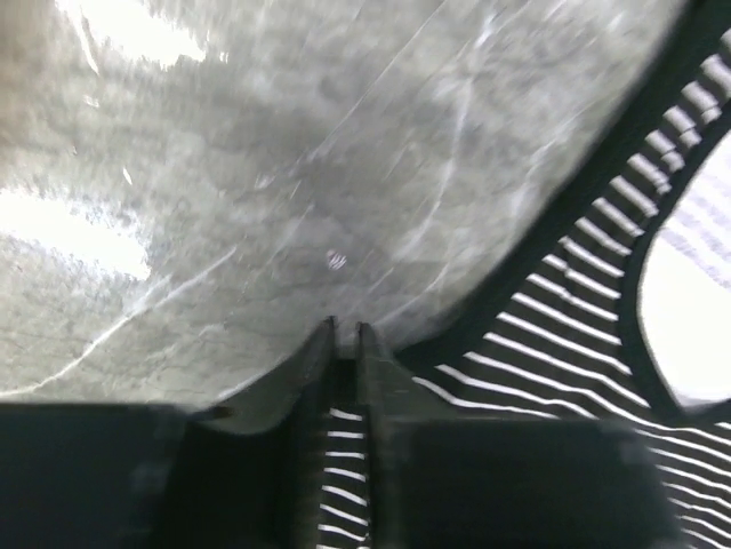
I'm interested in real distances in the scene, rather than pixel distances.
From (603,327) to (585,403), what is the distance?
0.136 ft

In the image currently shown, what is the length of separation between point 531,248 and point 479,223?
0.027 metres

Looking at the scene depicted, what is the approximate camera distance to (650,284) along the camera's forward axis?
0.659 feet

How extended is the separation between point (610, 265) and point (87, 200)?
0.645 ft

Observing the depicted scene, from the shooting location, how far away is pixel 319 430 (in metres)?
0.116

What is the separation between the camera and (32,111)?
0.117 meters

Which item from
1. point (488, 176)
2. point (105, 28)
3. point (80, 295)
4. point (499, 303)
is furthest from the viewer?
point (499, 303)

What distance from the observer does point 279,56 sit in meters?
0.128

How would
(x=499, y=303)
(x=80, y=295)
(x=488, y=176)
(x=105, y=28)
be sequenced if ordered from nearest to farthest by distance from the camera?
(x=105, y=28)
(x=80, y=295)
(x=488, y=176)
(x=499, y=303)

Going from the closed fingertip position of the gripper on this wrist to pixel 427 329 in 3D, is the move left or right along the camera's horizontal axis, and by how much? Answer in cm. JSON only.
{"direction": "right", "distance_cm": 3.1}

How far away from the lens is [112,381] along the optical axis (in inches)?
5.90

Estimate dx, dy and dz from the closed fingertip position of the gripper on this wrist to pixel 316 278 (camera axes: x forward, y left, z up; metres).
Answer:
(0.007, 0.010, 0.017)

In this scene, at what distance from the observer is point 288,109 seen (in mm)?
134

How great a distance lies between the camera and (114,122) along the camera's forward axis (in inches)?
4.85

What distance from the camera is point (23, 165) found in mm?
121

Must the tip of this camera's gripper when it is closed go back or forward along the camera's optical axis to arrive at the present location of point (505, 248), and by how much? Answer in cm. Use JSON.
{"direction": "forward", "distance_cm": 2.3}

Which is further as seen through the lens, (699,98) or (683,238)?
(683,238)

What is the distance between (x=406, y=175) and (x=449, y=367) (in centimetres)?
8.3

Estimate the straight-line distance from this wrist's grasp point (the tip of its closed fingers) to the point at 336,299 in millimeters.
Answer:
16

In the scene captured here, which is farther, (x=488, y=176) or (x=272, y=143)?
(x=488, y=176)

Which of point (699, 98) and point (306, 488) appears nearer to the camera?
point (306, 488)

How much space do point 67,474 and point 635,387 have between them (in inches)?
9.90

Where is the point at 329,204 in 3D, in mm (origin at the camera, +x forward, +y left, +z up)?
(148, 11, 24)

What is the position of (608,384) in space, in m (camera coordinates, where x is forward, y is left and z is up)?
(0.217, -0.119, -0.053)

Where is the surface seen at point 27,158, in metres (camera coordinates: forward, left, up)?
(0.121, 0.092, 0.032)

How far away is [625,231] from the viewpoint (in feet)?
0.609

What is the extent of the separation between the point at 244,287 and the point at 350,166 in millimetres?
53
